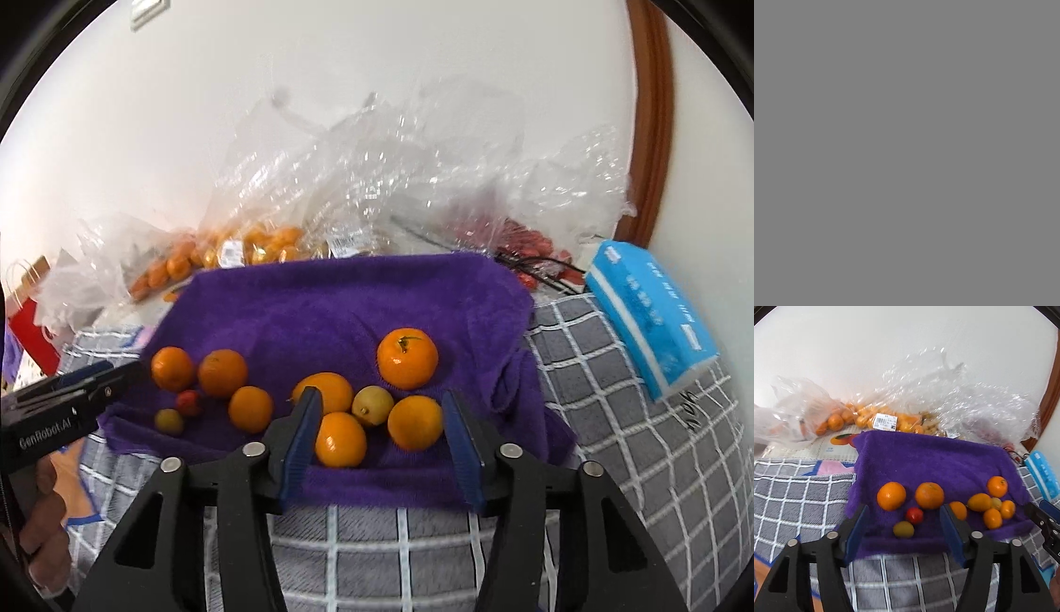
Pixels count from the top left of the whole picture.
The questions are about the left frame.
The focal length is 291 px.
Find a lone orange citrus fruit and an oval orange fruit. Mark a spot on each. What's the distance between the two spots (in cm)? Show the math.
Lone orange citrus fruit: at (251, 409), depth ~ 17.3 cm
Oval orange fruit: at (330, 390), depth ~ 17.8 cm
Offset across the image ~ 5.6 cm
Depth offset = 17.8 - 17.3 = 0.5 cm
Straight-line distance = sqrt(offset across the image**2 + depth offset**2) = sqrt(5.6**2 + 0.5**2) = 5.6 cm
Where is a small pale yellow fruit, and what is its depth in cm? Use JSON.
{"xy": [372, 405], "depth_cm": 17.4}
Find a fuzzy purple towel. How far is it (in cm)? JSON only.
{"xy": [340, 301], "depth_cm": 28.0}
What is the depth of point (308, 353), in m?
0.237
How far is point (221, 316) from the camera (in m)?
0.277
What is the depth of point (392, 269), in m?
0.278
